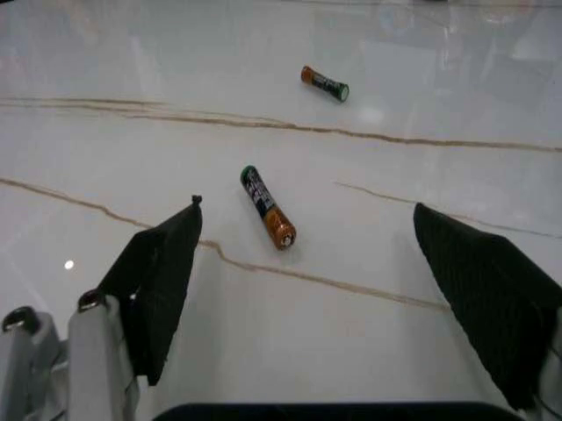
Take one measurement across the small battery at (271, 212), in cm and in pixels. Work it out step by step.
Physical size ~ 4.0 cm
Endpoints: (246, 166), (289, 245)
Size in the image = sqrt((289 - 246)**2 + (245 - 166)**2) = 90 px
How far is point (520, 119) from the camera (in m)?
0.178
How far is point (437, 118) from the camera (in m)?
0.183
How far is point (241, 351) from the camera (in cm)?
9.8
